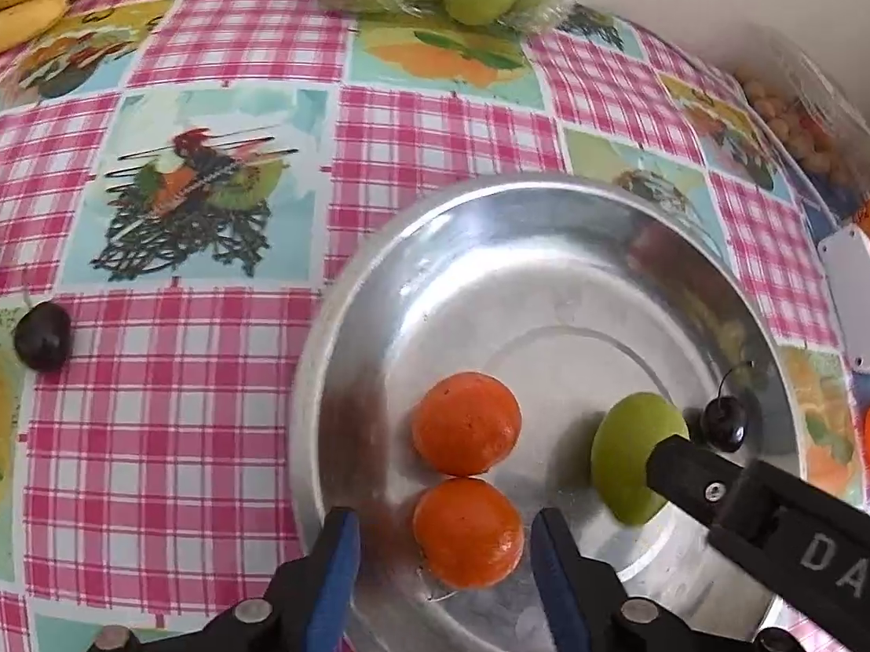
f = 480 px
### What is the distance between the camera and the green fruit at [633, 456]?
16.4 cm.

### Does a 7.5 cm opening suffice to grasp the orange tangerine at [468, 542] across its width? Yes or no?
Yes.

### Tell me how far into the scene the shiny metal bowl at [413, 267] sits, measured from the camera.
17.5 cm.

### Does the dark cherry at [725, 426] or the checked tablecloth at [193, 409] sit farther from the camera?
The dark cherry.

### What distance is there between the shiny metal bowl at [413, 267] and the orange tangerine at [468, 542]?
10.0 cm.

